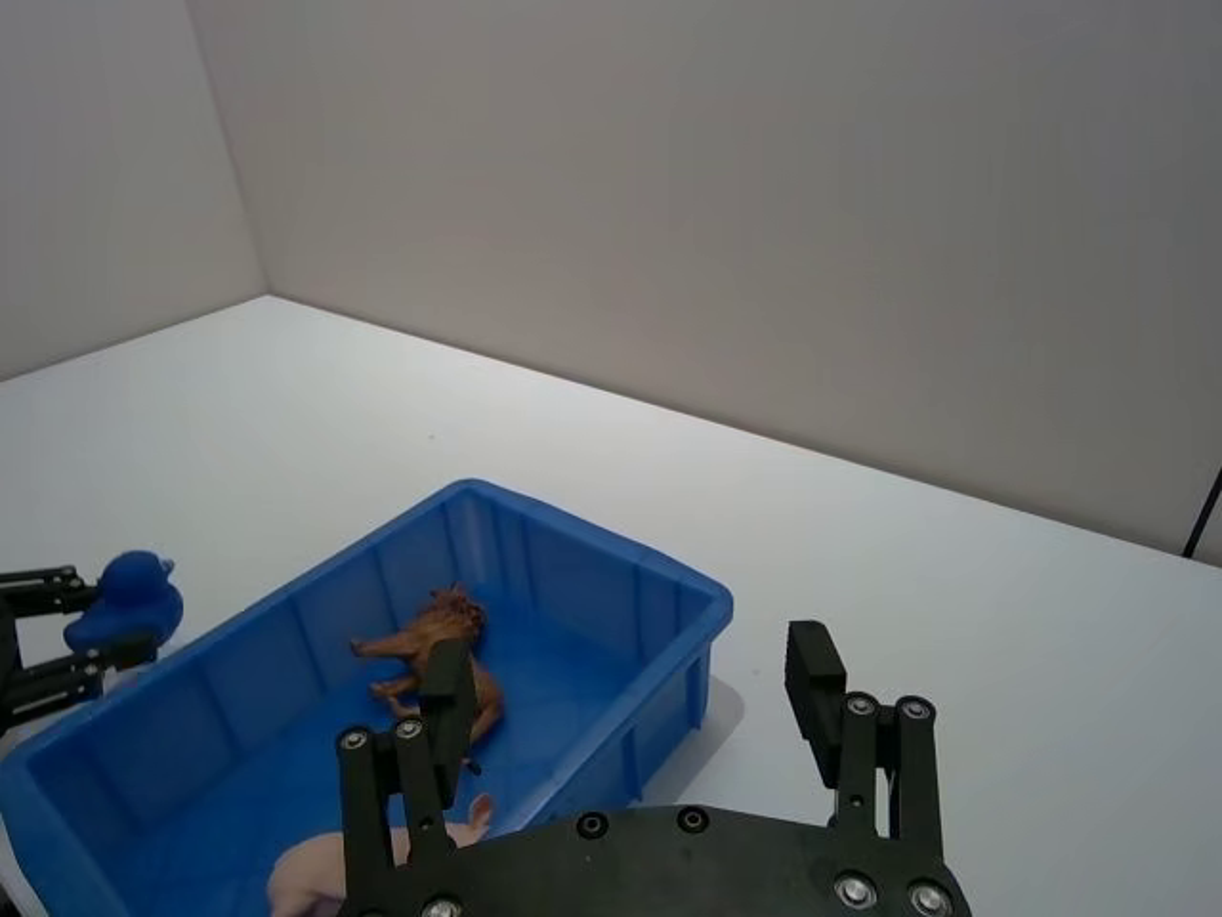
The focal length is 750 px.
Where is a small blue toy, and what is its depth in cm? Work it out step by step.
Location: (138, 600)
Edge pixels: (117, 558), (125, 636)
Size in pixels = √((125 − 117)² + (636 − 558)²) = 78 px
Physical size ≈ 3.9 cm
Distance = focal length × physical size / size in pixels = 750 × 3.9 / 78 = 37.5 cm
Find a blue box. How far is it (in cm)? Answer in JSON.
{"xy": [159, 801], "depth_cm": 32.0}
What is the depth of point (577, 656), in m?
0.396
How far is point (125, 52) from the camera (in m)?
0.729
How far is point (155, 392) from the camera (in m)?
0.704
